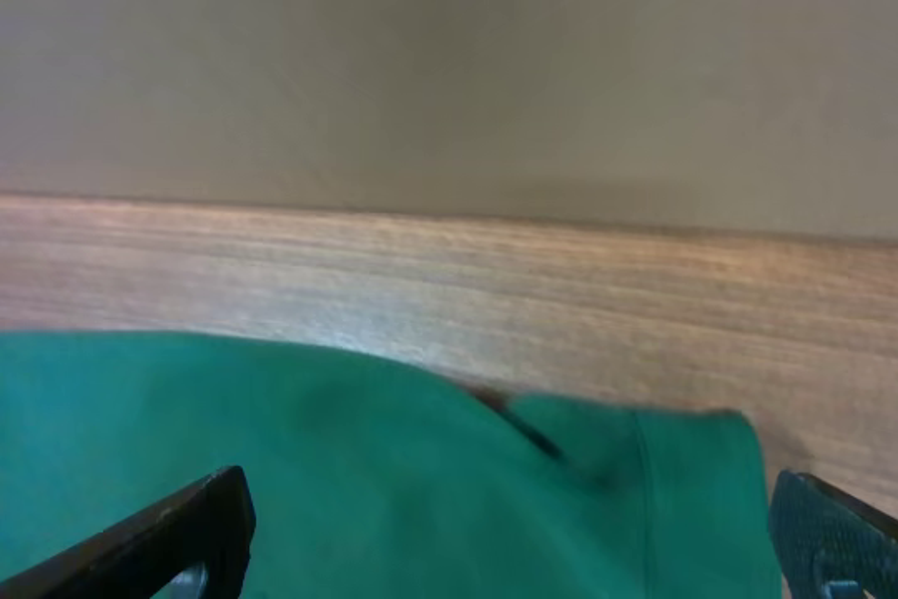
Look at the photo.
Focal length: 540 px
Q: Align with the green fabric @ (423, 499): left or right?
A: Left, no doubt.
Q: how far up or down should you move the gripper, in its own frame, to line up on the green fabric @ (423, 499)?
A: You'd move 0.091 m down.
